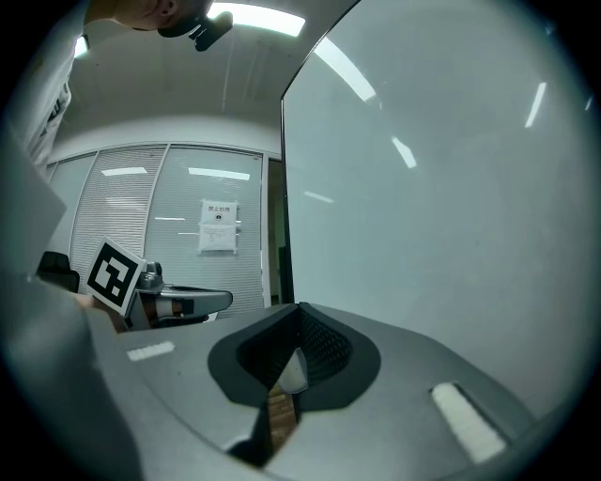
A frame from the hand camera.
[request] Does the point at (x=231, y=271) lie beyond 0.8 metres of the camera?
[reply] Yes
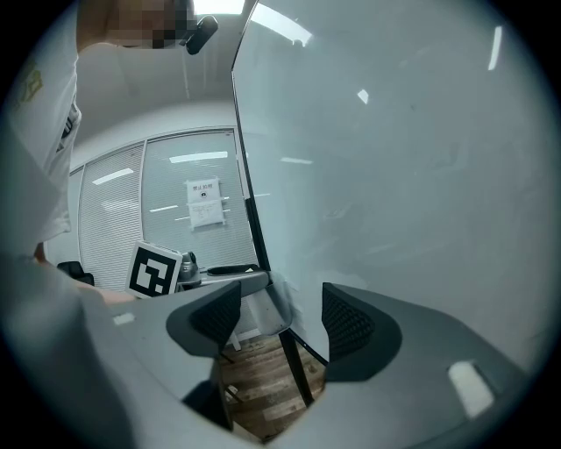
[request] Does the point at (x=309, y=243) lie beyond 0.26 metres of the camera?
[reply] No
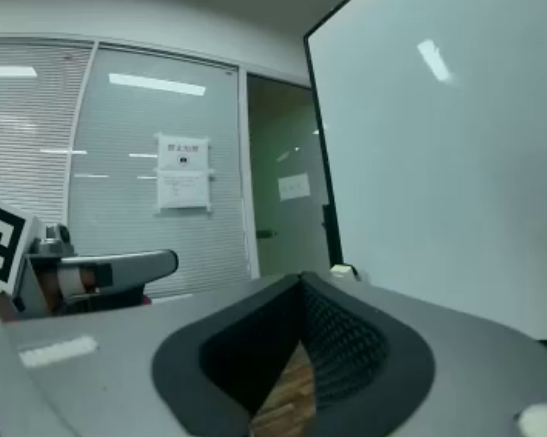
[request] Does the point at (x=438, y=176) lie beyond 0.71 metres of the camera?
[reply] No
